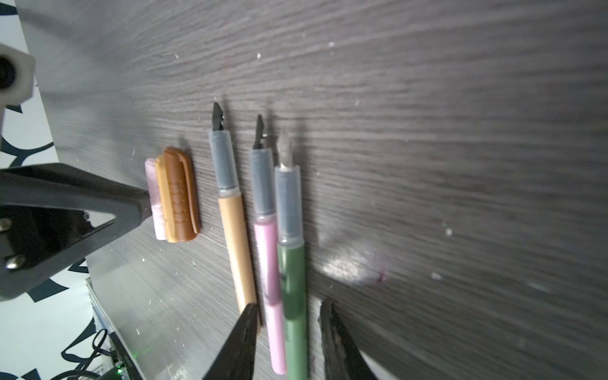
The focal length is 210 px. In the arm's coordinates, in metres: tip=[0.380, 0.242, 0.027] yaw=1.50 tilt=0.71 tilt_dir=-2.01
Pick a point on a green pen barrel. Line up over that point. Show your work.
Green pen barrel: at (293, 279)
Spot straight below the gripper: (290, 312)
Gap right in the image ≈ 0.001 m
Gap up in the image ≈ 0.016 m
Image right, in the arm's axes = (cos(yaw), sin(yaw)) = (cos(1.50), sin(1.50)) = (0.071, 0.997)
Image up, in the arm's axes = (-sin(yaw), cos(yaw)) = (-0.997, 0.071)
Move = gap right × image right + gap up × image up = 0.001 × (0.071, 0.997) + 0.016 × (-0.997, 0.071) = (-0.016, 0.002) m
Target = tip + move = (0.380, 0.242) + (-0.016, 0.002) = (0.364, 0.244) m
Distance to move = √((-0.016)² + 0.002²) = 0.016 m
Lined up before moving (within 0.02 m)? 0.016 < 0.02, so yes
